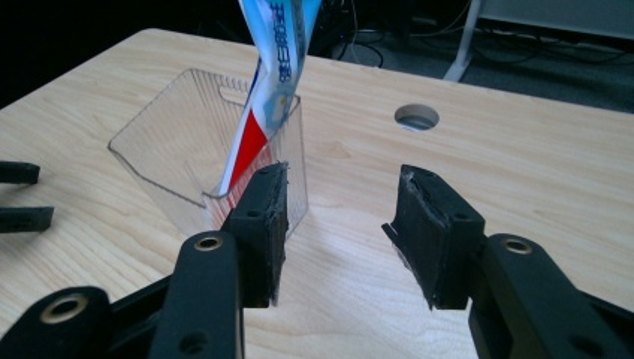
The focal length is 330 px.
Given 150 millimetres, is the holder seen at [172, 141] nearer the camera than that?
no

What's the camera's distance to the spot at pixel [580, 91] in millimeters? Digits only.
1358

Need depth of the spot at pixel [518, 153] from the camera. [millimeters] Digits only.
321

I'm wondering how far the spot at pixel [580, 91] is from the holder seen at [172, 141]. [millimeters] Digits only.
1680

